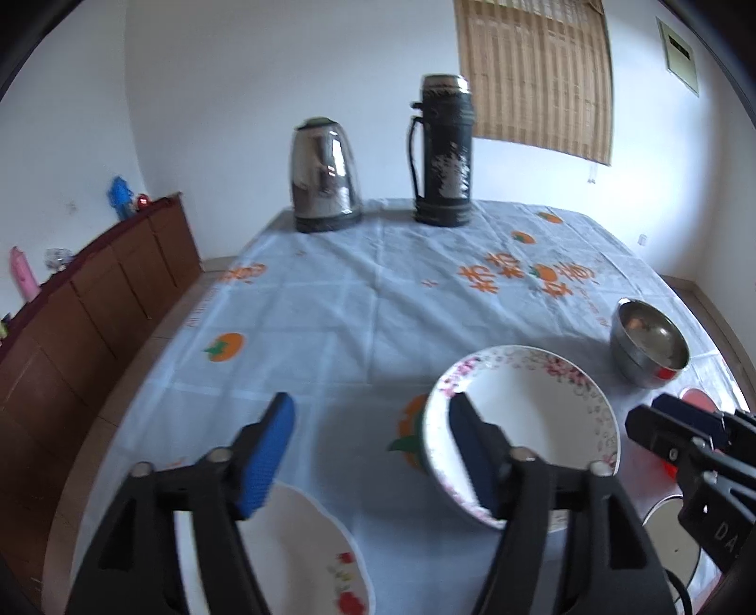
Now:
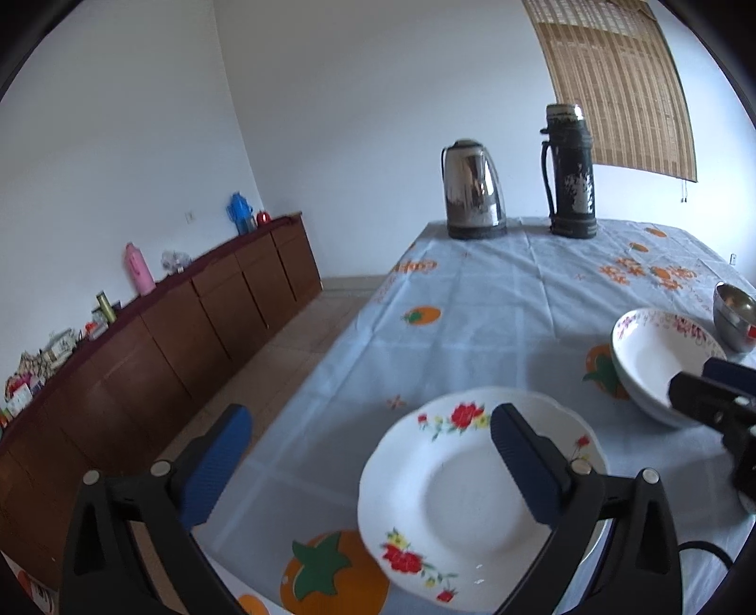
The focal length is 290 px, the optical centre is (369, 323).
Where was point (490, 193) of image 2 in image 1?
[341, 175]
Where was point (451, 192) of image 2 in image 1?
[297, 175]
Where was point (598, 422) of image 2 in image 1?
[395, 513]
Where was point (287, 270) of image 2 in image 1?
[166, 255]
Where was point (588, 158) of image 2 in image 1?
[467, 136]
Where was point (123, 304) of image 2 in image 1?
[13, 315]
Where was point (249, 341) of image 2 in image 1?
[132, 336]
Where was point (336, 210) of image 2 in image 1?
[214, 188]
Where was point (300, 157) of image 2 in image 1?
[182, 134]
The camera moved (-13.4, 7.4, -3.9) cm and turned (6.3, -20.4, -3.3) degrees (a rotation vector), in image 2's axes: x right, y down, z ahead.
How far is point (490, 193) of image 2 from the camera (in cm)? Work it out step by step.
Match in image 1: (341, 175)
Lens distortion: too large to triangulate
Depth by eye ≈ 60.2 cm
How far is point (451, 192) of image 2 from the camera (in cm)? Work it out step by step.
Match in image 1: (297, 175)
Lens distortion: too large to triangulate
Depth by eye ≈ 63.2 cm
